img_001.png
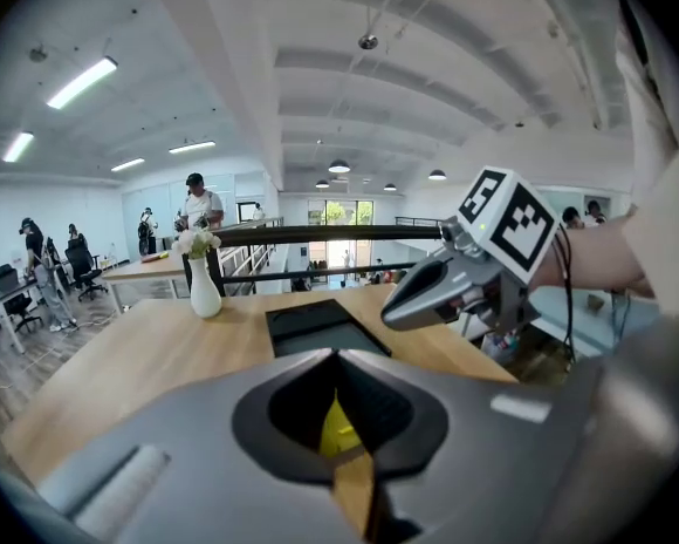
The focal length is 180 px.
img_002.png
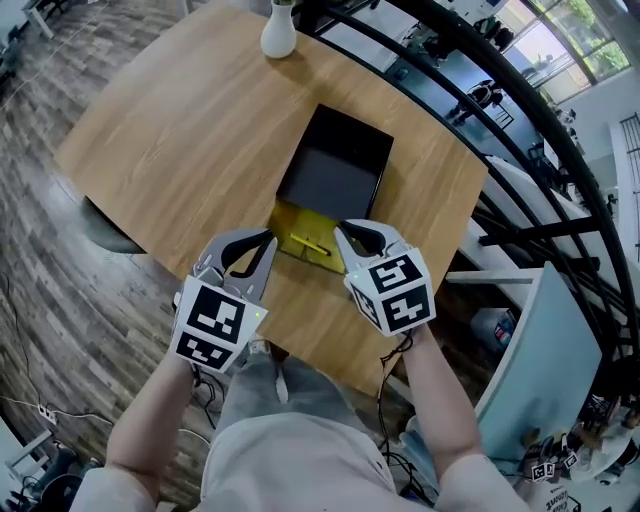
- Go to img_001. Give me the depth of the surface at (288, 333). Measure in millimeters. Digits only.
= 377
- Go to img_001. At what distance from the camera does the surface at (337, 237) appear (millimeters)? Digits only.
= 888
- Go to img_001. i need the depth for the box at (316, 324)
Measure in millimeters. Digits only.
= 417
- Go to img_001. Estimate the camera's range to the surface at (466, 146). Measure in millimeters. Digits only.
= 4138
